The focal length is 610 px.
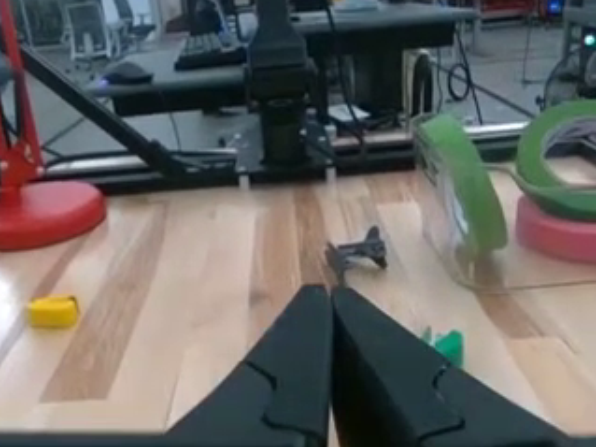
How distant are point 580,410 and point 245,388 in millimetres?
336

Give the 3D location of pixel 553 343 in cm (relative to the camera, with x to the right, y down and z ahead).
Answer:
(16.8, 7.9, 40.8)

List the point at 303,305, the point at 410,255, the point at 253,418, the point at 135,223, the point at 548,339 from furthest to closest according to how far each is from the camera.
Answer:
the point at 135,223
the point at 410,255
the point at 548,339
the point at 303,305
the point at 253,418

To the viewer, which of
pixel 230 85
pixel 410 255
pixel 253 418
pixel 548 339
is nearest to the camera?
pixel 253 418

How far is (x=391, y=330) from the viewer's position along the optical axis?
0.085m

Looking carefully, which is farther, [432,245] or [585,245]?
[432,245]

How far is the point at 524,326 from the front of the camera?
42.9 cm

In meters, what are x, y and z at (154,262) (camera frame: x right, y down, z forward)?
(-0.137, 0.037, 0.572)

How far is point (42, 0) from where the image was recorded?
408.8 centimetres

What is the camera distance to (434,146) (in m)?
0.476

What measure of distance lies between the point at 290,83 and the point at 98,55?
3839 mm

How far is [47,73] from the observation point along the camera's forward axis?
0.696m

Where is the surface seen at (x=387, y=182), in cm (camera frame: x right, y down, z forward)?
(10.6, -4.9, 73.1)

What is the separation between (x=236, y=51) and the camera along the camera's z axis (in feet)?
4.277

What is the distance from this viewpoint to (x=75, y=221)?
25.37 inches

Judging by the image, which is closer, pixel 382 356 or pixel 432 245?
pixel 382 356

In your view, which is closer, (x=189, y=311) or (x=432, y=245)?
(x=189, y=311)

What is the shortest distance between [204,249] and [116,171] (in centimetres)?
26.7

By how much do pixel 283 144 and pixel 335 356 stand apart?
0.677 meters

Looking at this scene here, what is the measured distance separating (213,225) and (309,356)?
576mm

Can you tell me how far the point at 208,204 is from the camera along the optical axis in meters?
0.709

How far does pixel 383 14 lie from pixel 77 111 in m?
0.726

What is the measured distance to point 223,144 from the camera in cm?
87.5
